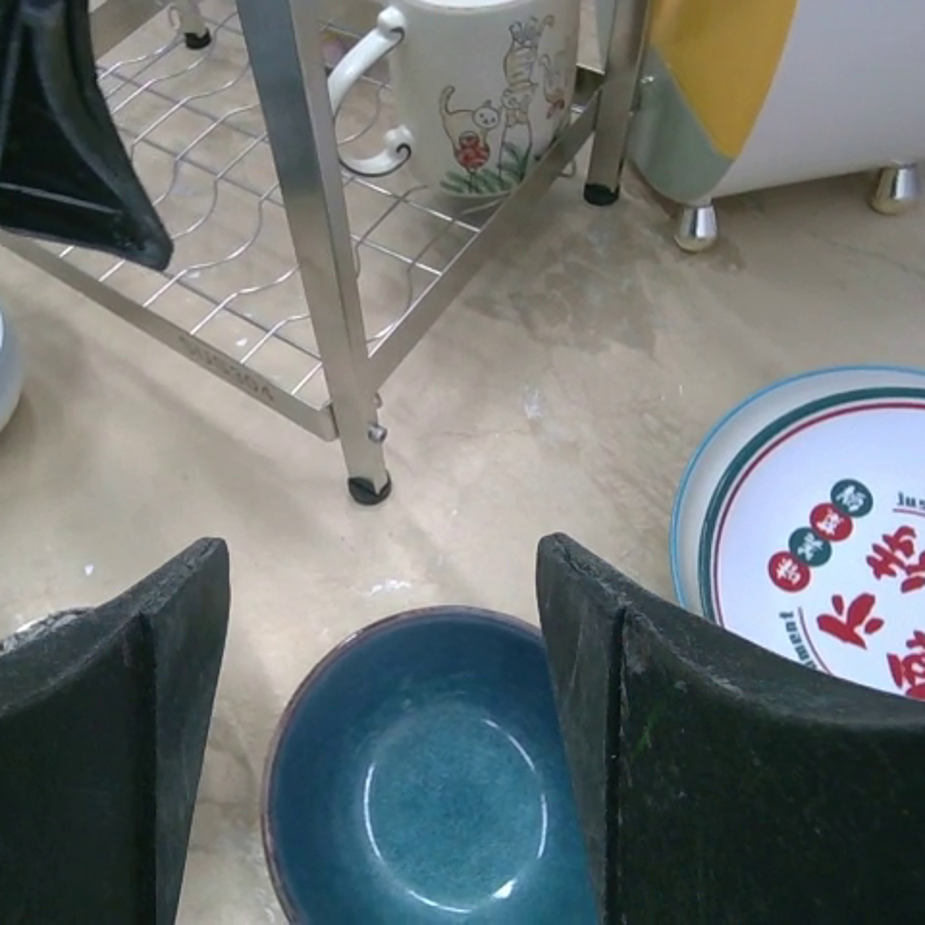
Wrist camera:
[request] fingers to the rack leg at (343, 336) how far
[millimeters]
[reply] 154 millimeters.
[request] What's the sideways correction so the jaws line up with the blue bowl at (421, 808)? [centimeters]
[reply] Right by 1.7 centimeters.
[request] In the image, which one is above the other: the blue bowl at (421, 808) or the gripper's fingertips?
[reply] The gripper's fingertips.
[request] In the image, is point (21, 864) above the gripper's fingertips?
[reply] No.
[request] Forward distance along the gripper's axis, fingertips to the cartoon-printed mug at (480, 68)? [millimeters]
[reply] 308 millimeters.
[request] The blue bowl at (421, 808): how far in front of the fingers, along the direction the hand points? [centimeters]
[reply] 0.9 centimeters.
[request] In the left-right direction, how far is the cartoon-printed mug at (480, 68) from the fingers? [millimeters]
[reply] Right by 49 millimeters.
